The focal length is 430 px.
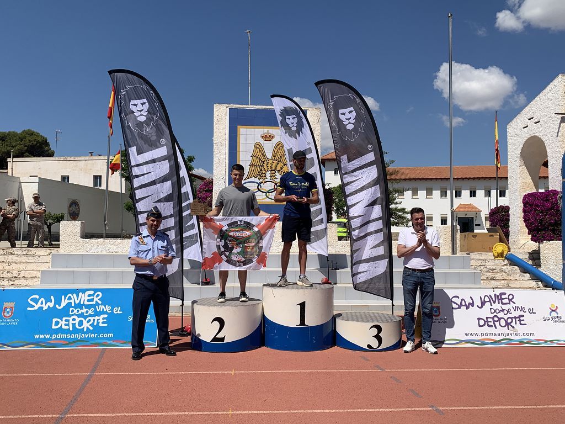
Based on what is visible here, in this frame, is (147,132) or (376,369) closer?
(376,369)

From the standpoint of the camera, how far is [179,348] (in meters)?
5.84

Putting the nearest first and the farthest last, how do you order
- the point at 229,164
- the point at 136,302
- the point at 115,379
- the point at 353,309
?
1. the point at 115,379
2. the point at 136,302
3. the point at 353,309
4. the point at 229,164

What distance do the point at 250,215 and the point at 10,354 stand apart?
3515 millimetres

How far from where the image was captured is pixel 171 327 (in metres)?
7.27

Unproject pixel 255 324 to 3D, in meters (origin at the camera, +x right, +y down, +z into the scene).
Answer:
(-0.37, 1.51, 5.75)

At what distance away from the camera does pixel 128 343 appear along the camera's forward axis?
579cm

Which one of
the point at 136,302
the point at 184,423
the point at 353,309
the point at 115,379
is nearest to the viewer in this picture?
the point at 184,423

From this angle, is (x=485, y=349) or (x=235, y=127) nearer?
(x=485, y=349)

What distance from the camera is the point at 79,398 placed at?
381 centimetres

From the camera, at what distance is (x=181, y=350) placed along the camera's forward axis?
570 centimetres

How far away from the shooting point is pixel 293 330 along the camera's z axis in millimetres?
5633

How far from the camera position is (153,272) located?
5.29m

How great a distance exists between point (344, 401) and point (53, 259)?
8.15 metres

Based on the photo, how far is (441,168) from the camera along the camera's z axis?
5488 centimetres

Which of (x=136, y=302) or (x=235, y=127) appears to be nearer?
(x=136, y=302)

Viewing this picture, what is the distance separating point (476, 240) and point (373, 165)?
7923 millimetres

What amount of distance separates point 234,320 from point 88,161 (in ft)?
117

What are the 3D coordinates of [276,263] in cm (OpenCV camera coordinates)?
(-13, 116, 981)

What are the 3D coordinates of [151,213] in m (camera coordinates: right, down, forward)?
(-1.63, 0.02, 5.36)

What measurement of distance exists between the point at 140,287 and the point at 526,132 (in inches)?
484

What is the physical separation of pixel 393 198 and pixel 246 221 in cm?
3655

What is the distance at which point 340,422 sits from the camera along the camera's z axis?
3.30 meters
